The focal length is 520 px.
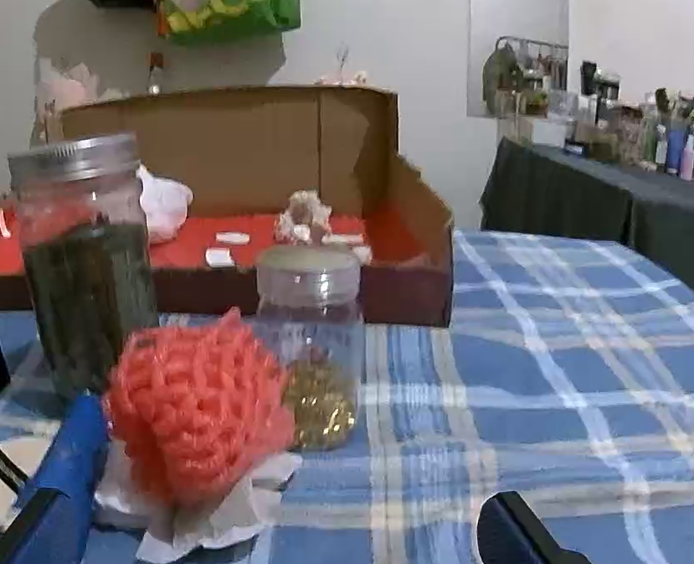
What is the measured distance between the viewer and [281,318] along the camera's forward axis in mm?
192

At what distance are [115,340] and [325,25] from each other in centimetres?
124.2

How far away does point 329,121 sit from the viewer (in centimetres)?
51.4

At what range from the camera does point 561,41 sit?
1.252 meters

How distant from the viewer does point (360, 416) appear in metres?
0.229

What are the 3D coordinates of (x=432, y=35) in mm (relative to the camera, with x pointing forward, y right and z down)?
(1246, 240, -651)

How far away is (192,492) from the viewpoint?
13.9cm

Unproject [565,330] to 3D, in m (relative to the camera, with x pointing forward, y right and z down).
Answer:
(0.324, 0.147, 0.028)

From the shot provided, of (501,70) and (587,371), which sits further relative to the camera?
(501,70)

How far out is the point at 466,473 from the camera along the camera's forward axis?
184 millimetres

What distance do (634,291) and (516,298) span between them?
124mm

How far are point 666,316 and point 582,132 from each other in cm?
99.8

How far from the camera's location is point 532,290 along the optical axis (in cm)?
38.8

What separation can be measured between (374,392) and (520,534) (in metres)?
0.160

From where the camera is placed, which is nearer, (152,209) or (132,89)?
(152,209)

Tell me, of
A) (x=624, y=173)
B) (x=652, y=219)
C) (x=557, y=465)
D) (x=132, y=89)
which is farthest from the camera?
(x=132, y=89)

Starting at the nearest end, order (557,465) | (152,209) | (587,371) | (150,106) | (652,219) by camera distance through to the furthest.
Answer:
(557,465) < (587,371) < (152,209) < (150,106) < (652,219)

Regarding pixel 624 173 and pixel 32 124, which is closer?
pixel 624 173

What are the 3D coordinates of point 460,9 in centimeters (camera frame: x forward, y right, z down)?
(122.1, 32.0, -72.7)

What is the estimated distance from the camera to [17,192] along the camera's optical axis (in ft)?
0.565

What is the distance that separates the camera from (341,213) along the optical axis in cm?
54.8

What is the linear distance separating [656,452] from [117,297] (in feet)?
0.818

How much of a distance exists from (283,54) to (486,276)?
1.061m
